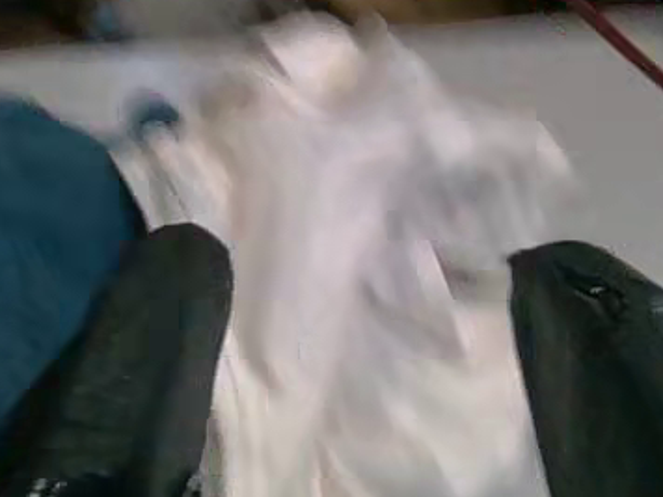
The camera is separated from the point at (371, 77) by 38.9 cm.
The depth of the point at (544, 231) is 47.4 cm.
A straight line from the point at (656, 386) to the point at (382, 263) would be 29.2 cm long.
